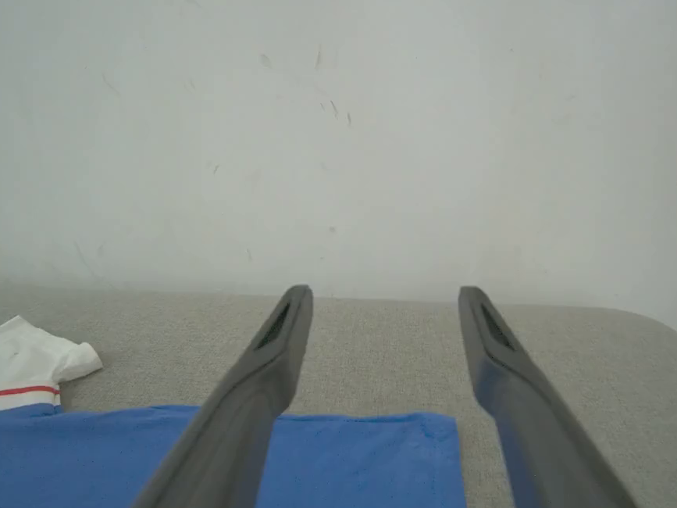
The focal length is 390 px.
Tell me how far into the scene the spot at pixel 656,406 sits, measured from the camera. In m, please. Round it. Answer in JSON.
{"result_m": 0.28}

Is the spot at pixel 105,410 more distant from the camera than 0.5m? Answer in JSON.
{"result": false}

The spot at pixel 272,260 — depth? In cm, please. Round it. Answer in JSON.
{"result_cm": 61}

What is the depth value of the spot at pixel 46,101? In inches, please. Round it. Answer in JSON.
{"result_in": 21}

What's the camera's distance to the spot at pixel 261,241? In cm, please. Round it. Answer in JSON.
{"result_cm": 59}

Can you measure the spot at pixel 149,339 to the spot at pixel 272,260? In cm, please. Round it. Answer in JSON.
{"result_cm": 24}

